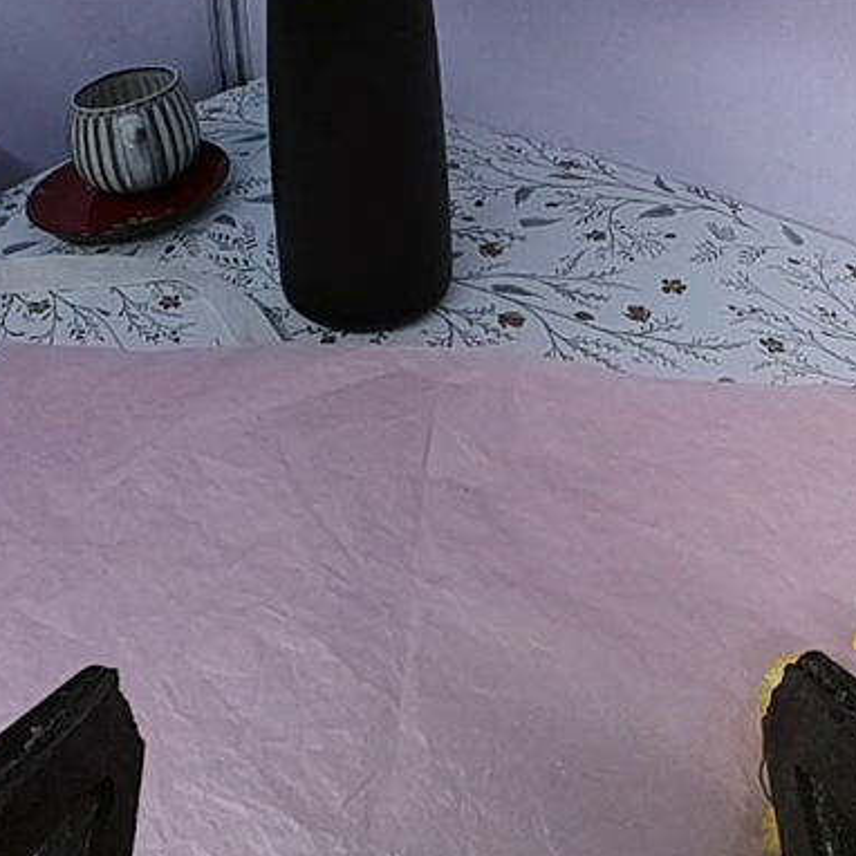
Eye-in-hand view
Q: Relative to the gripper, is the black vase located at (357, 97) positioned on the left or the right in this image?
A: left
Q: Considering only straight-line distance, is the pink wrapping paper located at (426, 608) more than 10 centimetres from the gripper's fingertips?
A: yes
Q: Moving the pink wrapping paper located at (426, 608) toward the black vase located at (357, 97): up or down, as seen in the picture?
A: up
